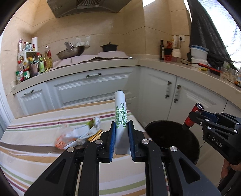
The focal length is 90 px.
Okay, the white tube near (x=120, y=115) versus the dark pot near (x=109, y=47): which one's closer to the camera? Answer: The white tube, by the look of it.
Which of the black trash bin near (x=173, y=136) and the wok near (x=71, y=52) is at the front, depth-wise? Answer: The black trash bin is closer.
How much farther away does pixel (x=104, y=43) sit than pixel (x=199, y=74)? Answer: It's 73.9 cm farther away.
